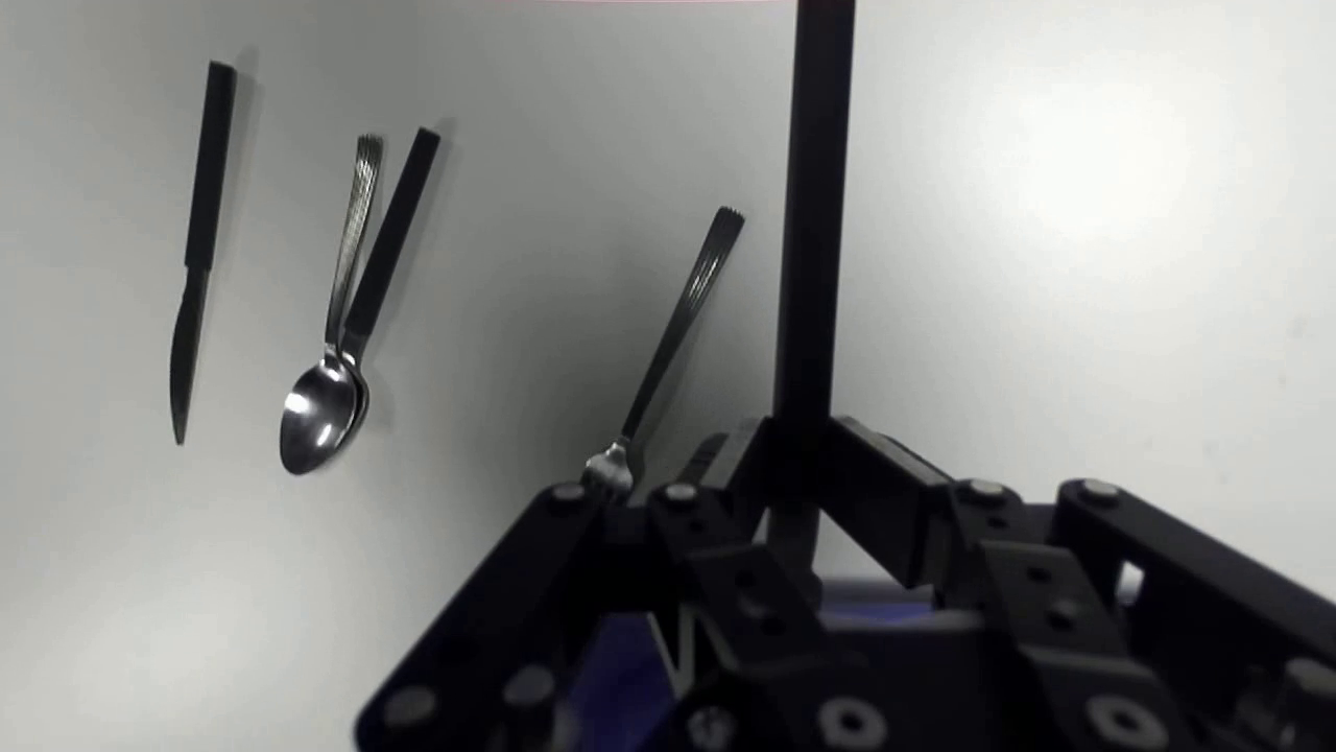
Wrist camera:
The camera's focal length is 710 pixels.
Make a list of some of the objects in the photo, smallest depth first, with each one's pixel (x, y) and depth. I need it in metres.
- silver fork: [613, 473]; 0.360 m
- metal spoon: [320, 406]; 0.379 m
- metal spoon: [364, 310]; 0.379 m
- black handled knife: [217, 113]; 0.387 m

